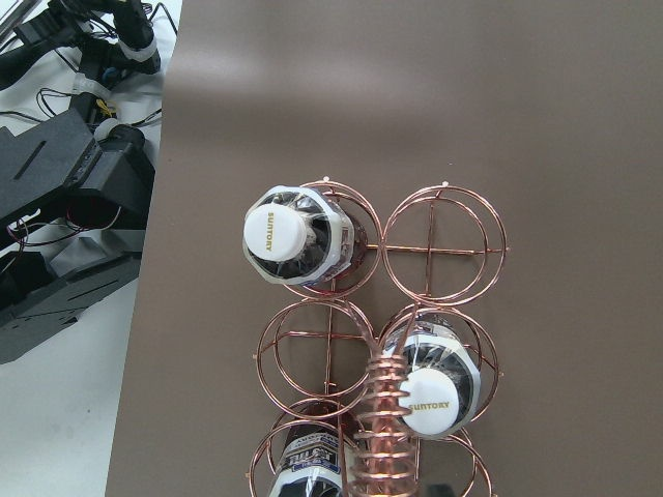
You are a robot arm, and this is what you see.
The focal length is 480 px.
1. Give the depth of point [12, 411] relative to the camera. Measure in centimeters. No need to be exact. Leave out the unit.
59
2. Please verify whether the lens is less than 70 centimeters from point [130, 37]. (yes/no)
Yes
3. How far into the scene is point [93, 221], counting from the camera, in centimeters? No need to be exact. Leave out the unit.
54
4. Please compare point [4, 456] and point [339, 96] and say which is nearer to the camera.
point [339, 96]
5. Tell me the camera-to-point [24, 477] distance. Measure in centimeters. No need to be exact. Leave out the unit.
59
